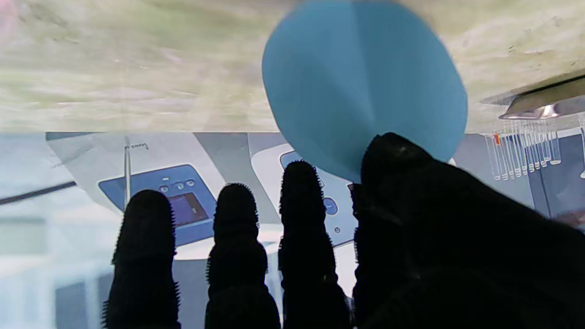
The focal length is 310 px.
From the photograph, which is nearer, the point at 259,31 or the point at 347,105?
the point at 347,105

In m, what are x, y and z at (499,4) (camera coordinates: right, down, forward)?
(0.099, -0.077, 0.143)

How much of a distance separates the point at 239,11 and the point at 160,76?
0.09 metres

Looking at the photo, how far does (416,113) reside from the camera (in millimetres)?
107

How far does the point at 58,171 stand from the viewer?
35.4 centimetres

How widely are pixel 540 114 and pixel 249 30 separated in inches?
15.66

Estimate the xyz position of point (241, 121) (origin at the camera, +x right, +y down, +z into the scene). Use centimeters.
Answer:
(-5.4, -4.6, 33.5)

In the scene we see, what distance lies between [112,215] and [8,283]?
4.23 inches

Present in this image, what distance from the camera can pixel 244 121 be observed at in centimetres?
33.7

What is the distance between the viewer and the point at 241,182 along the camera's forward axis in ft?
1.42

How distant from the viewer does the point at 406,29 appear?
0.12 m

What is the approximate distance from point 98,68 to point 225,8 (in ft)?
0.31

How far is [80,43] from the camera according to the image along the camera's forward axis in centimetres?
15.1

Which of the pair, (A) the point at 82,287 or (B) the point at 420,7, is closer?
(B) the point at 420,7

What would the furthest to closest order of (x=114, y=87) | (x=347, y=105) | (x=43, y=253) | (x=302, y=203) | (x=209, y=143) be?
(x=209, y=143) > (x=43, y=253) > (x=114, y=87) > (x=302, y=203) > (x=347, y=105)

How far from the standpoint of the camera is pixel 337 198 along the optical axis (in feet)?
1.62

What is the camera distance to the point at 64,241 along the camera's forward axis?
0.34 meters

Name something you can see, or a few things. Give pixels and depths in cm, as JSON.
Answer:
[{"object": "blue paper", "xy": [363, 85], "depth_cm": 10.6}]
